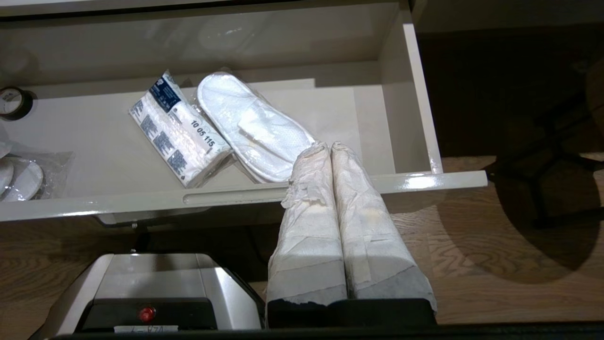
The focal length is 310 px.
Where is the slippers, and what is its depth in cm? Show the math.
Location: (250, 123)
Endpoints: (231, 147), (266, 100)
Size in the image = sqrt((266 - 231)^2 + (147 - 100)^2) = 59 px
True size ≈ 9.8 cm
Depth = focal length * true size / size in the image = 310 * 9.8 / 59 = 51.5 cm
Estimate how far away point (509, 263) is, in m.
0.89
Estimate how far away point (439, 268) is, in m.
0.88
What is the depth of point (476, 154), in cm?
96.0
